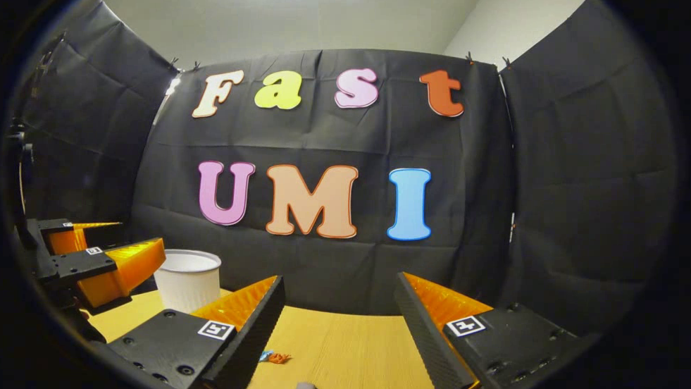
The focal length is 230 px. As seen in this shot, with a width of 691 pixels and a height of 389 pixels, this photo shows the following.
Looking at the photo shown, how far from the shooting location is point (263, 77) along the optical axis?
0.923m

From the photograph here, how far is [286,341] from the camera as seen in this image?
535 millimetres

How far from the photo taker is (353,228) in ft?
2.611

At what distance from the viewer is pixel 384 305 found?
2.500 feet

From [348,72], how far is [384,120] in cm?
32.8

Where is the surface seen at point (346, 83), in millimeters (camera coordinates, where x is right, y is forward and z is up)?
(5, 871, 545)

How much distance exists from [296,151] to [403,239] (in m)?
0.549

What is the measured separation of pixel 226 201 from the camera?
836mm

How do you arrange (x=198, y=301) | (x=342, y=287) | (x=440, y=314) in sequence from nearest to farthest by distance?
(x=440, y=314), (x=198, y=301), (x=342, y=287)

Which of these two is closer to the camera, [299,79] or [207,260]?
[207,260]

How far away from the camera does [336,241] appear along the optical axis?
0.795 meters

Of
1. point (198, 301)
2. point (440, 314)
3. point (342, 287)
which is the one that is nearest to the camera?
point (440, 314)

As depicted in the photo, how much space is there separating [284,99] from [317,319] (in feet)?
3.361

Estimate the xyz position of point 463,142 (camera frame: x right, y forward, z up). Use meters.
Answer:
(0.490, 0.814, 0.233)

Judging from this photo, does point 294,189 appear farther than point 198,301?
Yes

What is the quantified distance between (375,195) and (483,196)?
446 mm

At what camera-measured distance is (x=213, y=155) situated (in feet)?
2.840

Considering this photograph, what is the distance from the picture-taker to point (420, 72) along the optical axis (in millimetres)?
872

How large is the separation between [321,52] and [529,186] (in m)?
1.207

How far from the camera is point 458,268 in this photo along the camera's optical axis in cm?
75.9

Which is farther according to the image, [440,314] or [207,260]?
[207,260]

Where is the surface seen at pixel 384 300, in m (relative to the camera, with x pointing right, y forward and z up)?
(0.150, 0.764, -0.460)

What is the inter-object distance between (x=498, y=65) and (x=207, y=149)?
68.79 inches
